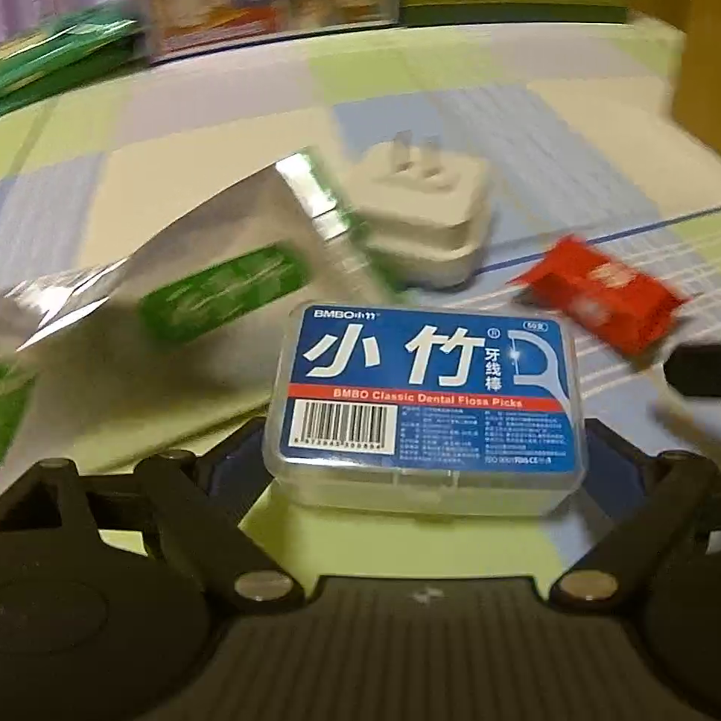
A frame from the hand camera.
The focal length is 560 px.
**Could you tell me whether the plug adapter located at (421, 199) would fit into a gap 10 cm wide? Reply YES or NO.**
YES

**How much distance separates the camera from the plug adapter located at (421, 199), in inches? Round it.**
9 in

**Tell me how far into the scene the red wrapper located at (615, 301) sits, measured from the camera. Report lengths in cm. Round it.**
19 cm

